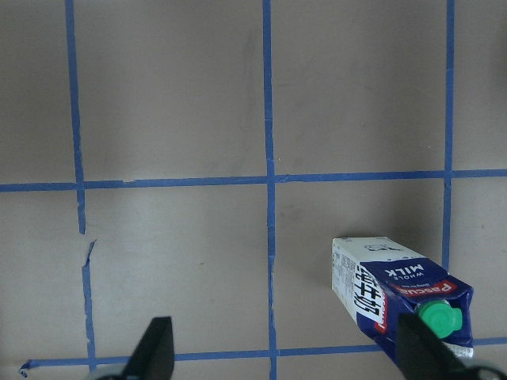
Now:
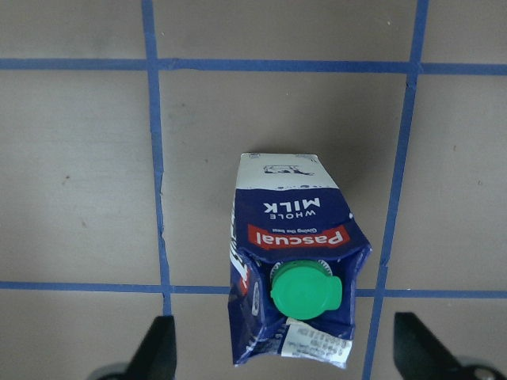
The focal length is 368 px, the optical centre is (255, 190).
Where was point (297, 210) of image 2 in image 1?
[409, 273]
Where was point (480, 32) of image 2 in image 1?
[488, 150]
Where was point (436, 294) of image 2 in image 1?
[485, 342]
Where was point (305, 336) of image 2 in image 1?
hidden
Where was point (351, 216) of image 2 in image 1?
[448, 274]
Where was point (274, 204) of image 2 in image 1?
[392, 270]
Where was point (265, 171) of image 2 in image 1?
[369, 249]
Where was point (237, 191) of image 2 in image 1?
[362, 263]
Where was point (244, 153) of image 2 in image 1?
[335, 239]
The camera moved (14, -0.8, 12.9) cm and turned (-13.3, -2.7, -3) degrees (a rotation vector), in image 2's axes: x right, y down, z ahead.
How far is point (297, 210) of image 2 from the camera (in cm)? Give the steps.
In image 1: (409, 273)
Lens distortion: small
Without the rotation = (409, 273) rotated by (13.3, 2.7, 3) degrees = (423, 195)
Shift in x = 423 − 297 = 126 px
Pixels from centre = 423 − 255 = 168 px
Depth = (focal length × move right − pixels from centre × move ahead) / shift = (368 × 14 − 168 × 12.9) / 126 = (5152 − 2167.2) / 126 = 2984.8 / 126 = 23.7 cm
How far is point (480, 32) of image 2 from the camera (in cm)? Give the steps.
In image 1: (488, 150)
Lens distortion: small
Without the rotation = (488, 150) rotated by (13.3, 2.7, 3) degrees = (530, 71)
Shift in x = 530 − 480 = 50 px
Pixels from centre = 530 − 255 = 275 px
Depth = (focal length × move right − pixels from centre × move ahead) / shift = (368 × 14 − 275 × 12.9) / 50 = (5152 − 3547.5) / 50 = 1604.5 / 50 = 32.1 cm
